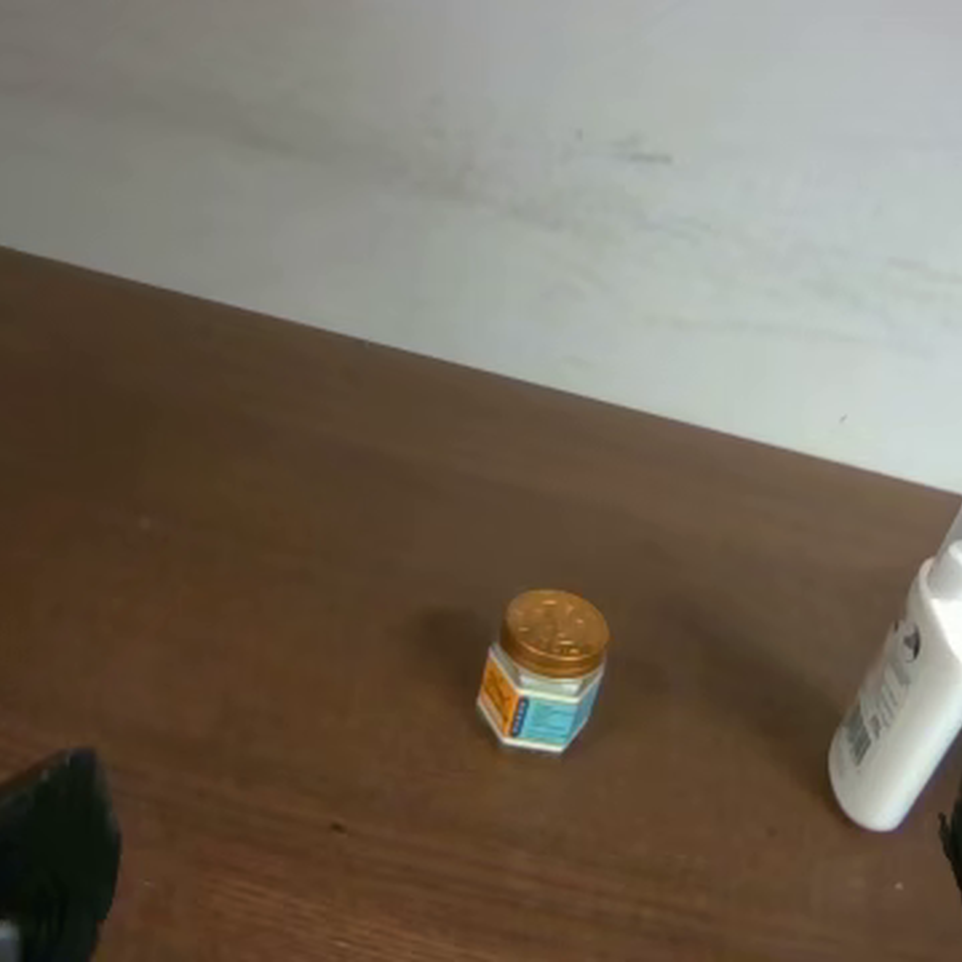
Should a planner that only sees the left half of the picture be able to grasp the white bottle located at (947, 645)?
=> No.
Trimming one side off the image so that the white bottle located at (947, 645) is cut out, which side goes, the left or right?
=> Right.
